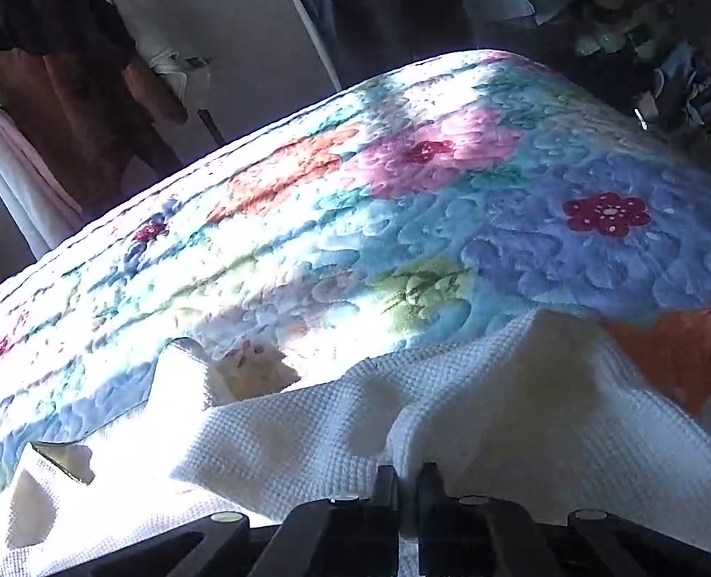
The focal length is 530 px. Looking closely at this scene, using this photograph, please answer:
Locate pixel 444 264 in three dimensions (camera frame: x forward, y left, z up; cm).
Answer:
(29.5, -4.9, 1.4)

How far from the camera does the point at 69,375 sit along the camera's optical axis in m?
0.426

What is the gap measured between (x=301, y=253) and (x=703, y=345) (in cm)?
27.5

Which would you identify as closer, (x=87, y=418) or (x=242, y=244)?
(x=87, y=418)

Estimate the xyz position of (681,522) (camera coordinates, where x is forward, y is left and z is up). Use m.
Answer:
(0.107, -0.082, -0.057)

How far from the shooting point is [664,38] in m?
1.004

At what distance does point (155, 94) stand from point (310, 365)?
0.884m

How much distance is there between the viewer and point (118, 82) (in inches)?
36.79

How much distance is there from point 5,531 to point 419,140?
17.80 inches

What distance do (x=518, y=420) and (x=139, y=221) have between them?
0.635 metres

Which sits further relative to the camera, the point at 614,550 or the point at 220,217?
the point at 220,217

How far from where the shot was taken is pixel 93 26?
854mm

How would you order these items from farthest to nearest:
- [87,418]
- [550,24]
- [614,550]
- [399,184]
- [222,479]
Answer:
1. [550,24]
2. [399,184]
3. [87,418]
4. [222,479]
5. [614,550]

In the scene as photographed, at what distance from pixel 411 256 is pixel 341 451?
0.581 feet

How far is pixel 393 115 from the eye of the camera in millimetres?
559

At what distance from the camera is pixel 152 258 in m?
0.539

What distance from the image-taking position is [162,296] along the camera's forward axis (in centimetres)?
45.1

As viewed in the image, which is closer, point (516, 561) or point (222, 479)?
point (516, 561)

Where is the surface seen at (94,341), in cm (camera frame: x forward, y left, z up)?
(44.7, 24.0, -4.2)

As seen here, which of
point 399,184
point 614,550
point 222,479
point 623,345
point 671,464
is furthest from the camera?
point 399,184

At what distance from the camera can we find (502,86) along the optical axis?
0.508m

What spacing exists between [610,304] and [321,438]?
145 mm

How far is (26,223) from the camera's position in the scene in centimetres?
103.5
